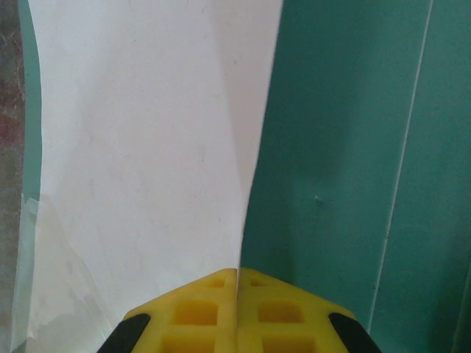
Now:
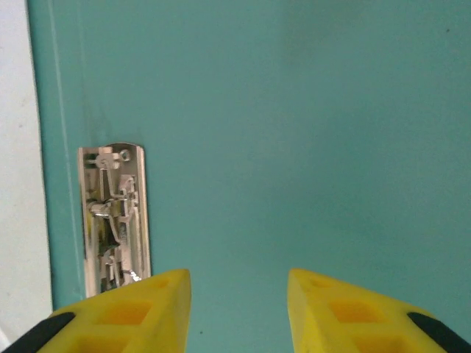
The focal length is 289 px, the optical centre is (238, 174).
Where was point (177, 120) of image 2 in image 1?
out of view
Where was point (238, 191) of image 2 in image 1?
out of view
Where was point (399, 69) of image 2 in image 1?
out of view
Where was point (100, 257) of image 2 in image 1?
out of view
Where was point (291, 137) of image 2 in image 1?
out of view
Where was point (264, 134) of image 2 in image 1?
out of view
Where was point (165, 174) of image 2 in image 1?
out of view
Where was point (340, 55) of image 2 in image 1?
out of view
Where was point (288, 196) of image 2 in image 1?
out of view
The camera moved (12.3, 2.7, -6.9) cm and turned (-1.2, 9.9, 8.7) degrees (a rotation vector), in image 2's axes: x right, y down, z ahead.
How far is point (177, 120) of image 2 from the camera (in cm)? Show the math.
Match in image 1: out of view, so can't triangulate
Depth by eye: about 13.4 cm
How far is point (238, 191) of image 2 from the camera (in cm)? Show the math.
Match in image 1: out of view, so can't triangulate
Depth by eye: about 12.8 cm
